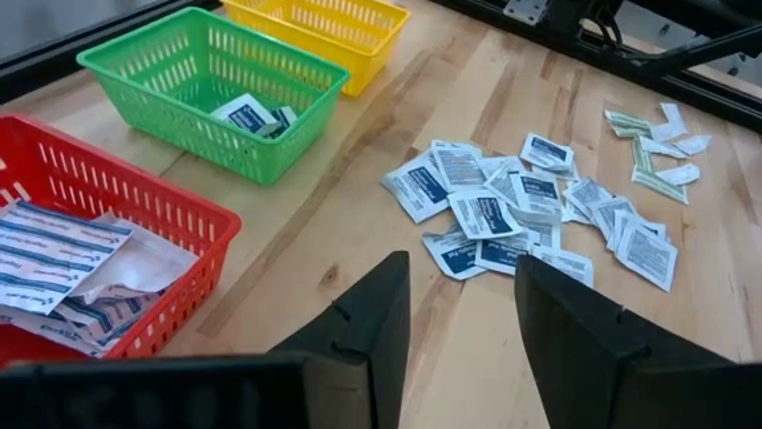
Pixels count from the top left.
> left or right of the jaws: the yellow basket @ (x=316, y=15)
It's left for the yellow basket @ (x=316, y=15).
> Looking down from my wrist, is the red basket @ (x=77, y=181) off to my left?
Yes.
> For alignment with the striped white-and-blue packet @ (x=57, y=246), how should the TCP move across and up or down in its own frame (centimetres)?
It's 20 cm to the left and 4 cm down.
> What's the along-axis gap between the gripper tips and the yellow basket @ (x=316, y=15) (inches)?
16 in more.
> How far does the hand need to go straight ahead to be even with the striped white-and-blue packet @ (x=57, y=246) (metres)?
About 0.10 m along the axis.
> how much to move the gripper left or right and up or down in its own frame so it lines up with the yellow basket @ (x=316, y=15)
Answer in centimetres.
The in-plane displacement from the gripper axis to the yellow basket @ (x=316, y=15) amounts to 14 cm to the left and 8 cm up.
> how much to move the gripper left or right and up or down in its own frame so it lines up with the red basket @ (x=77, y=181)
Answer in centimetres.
To center the red basket @ (x=77, y=181) on the tool axis, the gripper moves 22 cm to the left and 2 cm down.
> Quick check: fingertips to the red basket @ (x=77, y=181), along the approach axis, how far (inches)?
Approximately 5 in.
